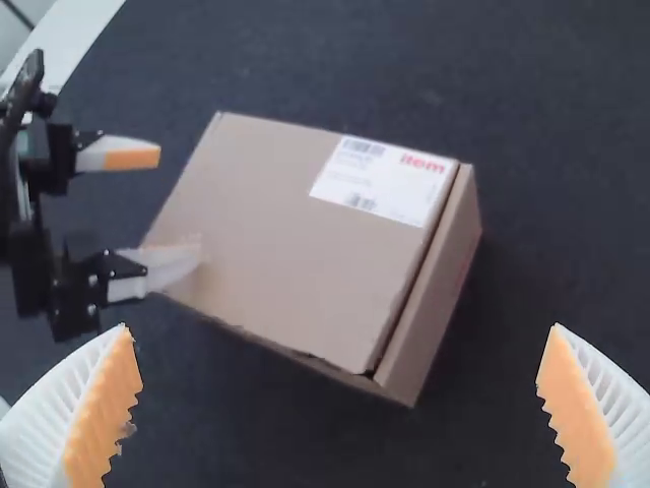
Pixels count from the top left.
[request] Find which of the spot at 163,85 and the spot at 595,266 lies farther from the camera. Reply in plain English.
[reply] The more distant is the spot at 163,85.
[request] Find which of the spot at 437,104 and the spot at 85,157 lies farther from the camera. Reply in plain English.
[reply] The more distant is the spot at 437,104.
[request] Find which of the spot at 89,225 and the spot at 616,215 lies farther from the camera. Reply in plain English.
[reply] The more distant is the spot at 89,225.
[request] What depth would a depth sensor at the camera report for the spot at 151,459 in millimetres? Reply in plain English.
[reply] Looks like 373 millimetres.
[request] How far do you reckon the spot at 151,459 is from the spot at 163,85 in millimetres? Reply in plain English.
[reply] I get 371 millimetres.
